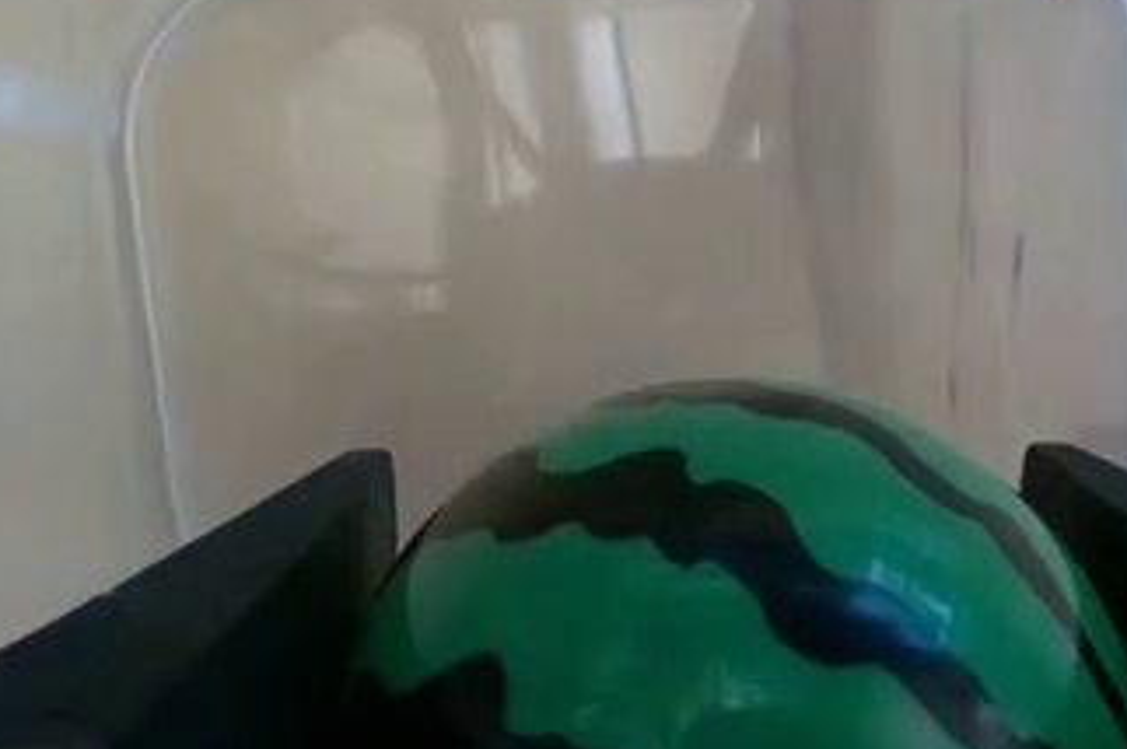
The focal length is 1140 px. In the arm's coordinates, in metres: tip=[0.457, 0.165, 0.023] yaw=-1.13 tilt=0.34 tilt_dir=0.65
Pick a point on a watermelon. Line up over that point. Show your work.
Watermelon: at (750, 631)
Where the gripper would land: (722, 498)
Gap right in the image ≈ 0.000 m
Gap up in the image ≈ 0.001 m
Image right, in the arm's axes = (cos(yaw), sin(yaw)) = (cos(-1.13), sin(-1.13)) = (0.427, -0.904)
Image up, in the arm's axes = (-sin(yaw), cos(yaw)) = (0.904, 0.427)
Move = gap right × image right + gap up × image up = 0.000 × (0.427, -0.904) + 0.001 × (0.904, 0.427) = (0.001, 0.000) m
New position = tip + move = (0.457, 0.165) + (0.001, 0.000) = (0.458, 0.165) m
Length of the move = √(0.001² + 0.000²) = 0.001 m
Lined up before moving (within 0.02 m)? 0.001 < 0.02, so yes
